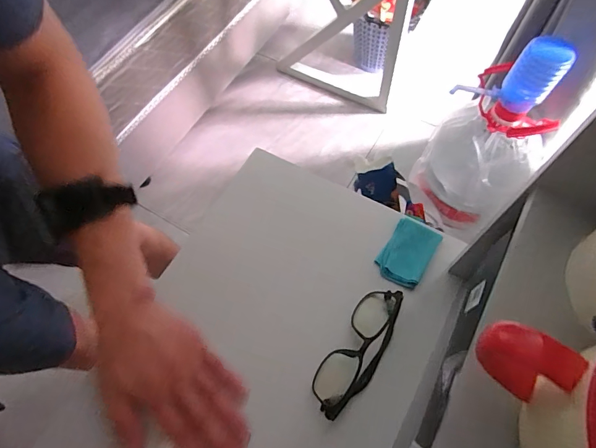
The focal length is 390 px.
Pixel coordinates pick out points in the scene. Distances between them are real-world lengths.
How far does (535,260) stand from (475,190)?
0.695 metres

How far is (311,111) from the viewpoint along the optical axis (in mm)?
1545

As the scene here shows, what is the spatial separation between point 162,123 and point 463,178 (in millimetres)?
992

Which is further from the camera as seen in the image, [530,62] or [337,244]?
[530,62]

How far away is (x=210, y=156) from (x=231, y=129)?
0.148m

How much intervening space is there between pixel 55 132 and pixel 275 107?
1290mm

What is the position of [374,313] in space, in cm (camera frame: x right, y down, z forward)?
(8.0, 9.3, 40.6)

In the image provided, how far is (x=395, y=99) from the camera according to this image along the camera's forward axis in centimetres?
148.3

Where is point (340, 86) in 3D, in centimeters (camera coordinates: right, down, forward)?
(16.7, -53.9, 153.1)

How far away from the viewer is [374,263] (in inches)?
16.87

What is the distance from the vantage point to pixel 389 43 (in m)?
1.359

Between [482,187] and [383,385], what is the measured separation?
656 mm

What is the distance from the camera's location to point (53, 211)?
332mm

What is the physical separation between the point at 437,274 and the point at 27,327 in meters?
0.551

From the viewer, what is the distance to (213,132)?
4.916 feet

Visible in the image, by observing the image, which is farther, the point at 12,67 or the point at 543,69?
the point at 543,69

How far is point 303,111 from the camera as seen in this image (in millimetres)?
1546

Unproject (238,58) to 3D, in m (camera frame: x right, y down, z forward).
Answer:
(-0.228, -0.639, 1.502)

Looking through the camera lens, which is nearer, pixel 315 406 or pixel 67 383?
pixel 315 406

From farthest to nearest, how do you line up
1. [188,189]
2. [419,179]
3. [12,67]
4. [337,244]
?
1. [188,189]
2. [419,179]
3. [337,244]
4. [12,67]

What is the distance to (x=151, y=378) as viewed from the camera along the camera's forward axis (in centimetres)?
34.9

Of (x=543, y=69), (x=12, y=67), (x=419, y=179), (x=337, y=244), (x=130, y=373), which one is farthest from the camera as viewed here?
(x=419, y=179)

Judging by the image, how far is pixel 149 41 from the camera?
106.3cm
